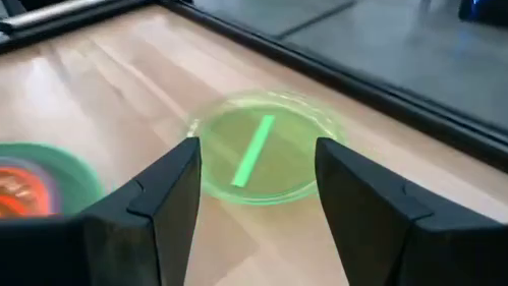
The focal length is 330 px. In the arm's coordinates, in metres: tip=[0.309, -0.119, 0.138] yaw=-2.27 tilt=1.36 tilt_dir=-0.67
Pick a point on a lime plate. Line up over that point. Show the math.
Lime plate: at (260, 157)
Spot straight below the gripper: below the image
Offset right in the image ≈ 0.006 m
Offset up in the image ≈ 0.149 m
Image right, in the arm's axes = (cos(yaw), sin(yaw)) = (cos(-2.27), sin(-2.27)) = (-0.644, -0.765)
Image up, in the arm's axes = (-sin(yaw), cos(yaw)) = (0.765, -0.644)
Move = offset right × image right + offset up × image up = 0.006 × (-0.644, -0.765) + 0.149 × (0.765, -0.644) = (0.110, -0.101) m
Target = tip + move = (0.309, -0.119) + (0.110, -0.101) = (0.419, -0.220) m
Distance to move = √(0.110² + (-0.101)²) = 0.149 m
Lined up before moving (within 0.02 m)? 0.149 ≥ 0.02, so no
